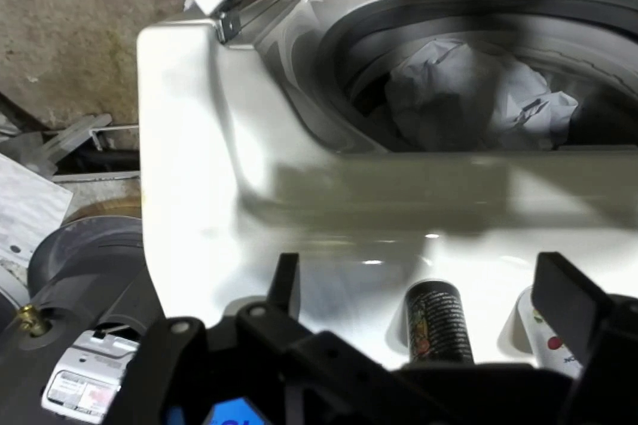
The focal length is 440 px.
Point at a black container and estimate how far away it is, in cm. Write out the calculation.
Location: (438, 337)
Opposite edges: (408, 325), (464, 320)
Size in the image = sqrt((464 - 408)^2 + (325 - 320)^2) = 56 px
Actual size ≈ 3.6 cm
Depth = focal length * actual size / size in the image = 440 * 3.6 / 56 = 28.3 cm
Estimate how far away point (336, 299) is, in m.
0.335
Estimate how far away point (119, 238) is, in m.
0.953
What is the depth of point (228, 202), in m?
0.304
